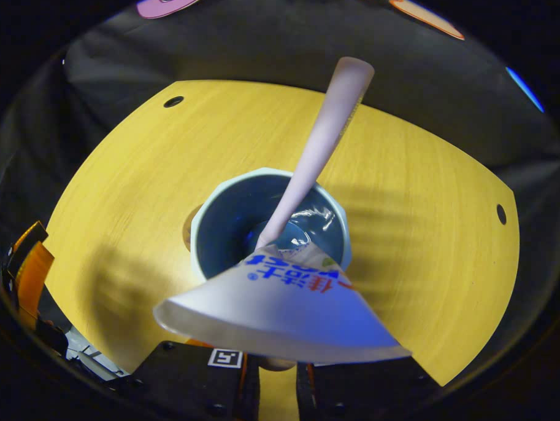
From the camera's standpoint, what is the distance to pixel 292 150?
26.1cm

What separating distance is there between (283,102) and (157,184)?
262mm

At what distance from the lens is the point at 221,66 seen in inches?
12.82

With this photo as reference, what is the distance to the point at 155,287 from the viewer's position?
184 mm

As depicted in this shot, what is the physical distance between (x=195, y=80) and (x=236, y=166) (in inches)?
14.44

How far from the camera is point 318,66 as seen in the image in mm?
280

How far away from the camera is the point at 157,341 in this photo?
0.502 feet

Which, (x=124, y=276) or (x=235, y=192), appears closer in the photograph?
(x=235, y=192)

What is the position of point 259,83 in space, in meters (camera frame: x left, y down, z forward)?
(0.042, -0.312, 0.341)

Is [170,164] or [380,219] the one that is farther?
[170,164]

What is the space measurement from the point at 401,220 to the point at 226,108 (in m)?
0.35

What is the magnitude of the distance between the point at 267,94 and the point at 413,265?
400mm

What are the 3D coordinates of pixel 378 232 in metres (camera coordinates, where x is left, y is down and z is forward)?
(-0.118, 0.029, 0.213)

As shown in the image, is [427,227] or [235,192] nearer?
[235,192]

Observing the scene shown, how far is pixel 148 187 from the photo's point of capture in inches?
9.30

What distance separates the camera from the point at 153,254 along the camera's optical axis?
0.659 feet

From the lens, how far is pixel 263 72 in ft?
1.07

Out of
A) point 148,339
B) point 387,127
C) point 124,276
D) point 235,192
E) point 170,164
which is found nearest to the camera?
point 235,192

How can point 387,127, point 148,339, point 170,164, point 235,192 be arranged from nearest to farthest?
point 235,192, point 148,339, point 170,164, point 387,127

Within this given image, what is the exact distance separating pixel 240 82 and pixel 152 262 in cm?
42.6

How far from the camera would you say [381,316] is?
170 millimetres

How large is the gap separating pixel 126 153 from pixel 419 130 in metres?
0.57

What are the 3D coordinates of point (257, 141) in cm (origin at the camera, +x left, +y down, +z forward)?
(3.2, -11.4, 26.7)
